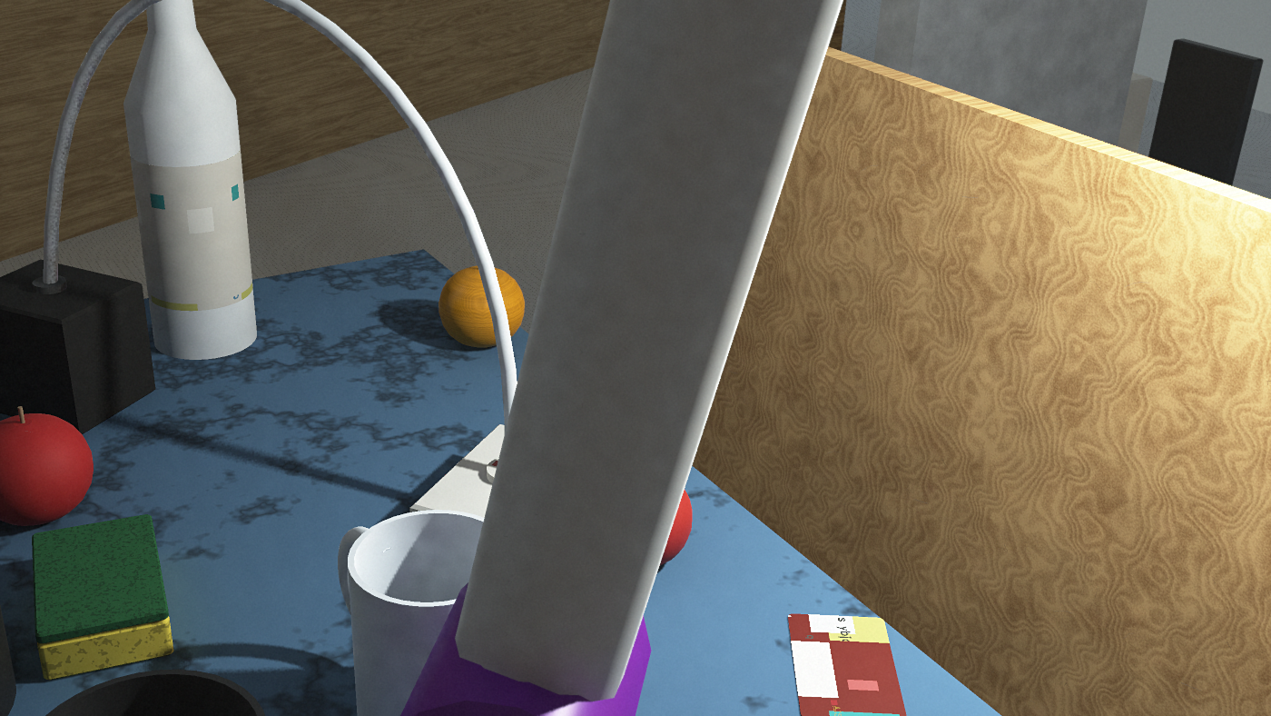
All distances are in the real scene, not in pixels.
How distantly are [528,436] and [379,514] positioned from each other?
1.467 feet

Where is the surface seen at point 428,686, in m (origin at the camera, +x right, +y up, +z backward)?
(-0.069, -0.109, -0.445)

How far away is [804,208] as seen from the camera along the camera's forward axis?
1.092 metres

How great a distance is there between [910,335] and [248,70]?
313.8cm

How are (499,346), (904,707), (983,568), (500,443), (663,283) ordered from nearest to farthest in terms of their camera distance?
(663,283) < (904,707) < (499,346) < (500,443) < (983,568)

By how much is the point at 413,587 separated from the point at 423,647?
0.076 metres

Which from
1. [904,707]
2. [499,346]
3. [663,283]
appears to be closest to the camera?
[663,283]

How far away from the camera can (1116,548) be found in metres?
0.887

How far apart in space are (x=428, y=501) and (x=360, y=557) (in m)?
0.147

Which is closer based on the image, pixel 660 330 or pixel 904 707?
pixel 660 330

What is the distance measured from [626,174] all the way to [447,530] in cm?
34.7

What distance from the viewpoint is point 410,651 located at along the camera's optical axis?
604 millimetres

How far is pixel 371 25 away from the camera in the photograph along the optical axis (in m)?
4.128

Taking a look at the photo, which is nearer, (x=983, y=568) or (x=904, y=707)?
(x=904, y=707)

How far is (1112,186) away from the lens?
83.0cm

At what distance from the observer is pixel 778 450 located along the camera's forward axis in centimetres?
119.4

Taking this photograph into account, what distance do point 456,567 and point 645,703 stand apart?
11.9 centimetres

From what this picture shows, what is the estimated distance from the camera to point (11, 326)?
0.877 m

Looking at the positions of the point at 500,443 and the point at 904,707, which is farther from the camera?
the point at 500,443

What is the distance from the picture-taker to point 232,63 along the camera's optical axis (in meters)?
3.711

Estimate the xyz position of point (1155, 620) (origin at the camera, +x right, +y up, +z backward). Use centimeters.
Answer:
(33.7, -17.0, -87.1)

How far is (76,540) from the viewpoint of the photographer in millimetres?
738

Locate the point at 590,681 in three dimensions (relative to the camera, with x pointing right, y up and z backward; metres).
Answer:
(-0.015, -0.106, -0.439)
